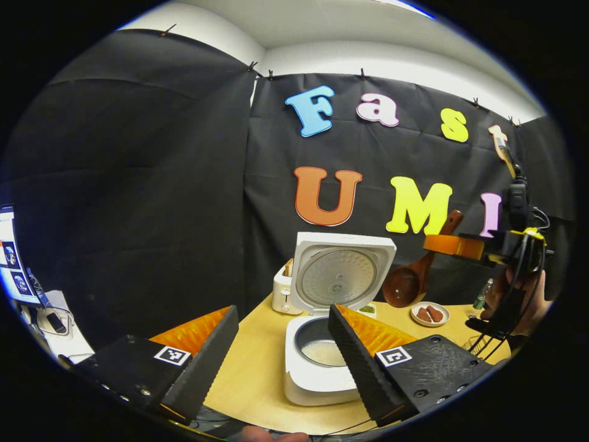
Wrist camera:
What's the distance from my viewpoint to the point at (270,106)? 0.920 m, roughly.
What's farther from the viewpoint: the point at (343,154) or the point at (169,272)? The point at (343,154) sits farther back.
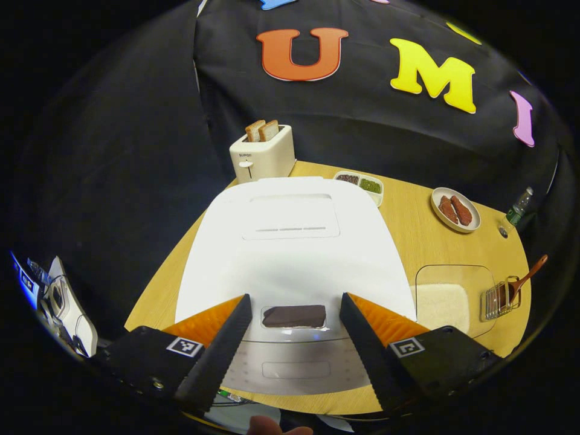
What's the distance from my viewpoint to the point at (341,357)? 0.107 m, roughly.
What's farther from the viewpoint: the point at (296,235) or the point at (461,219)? The point at (461,219) sits farther back.
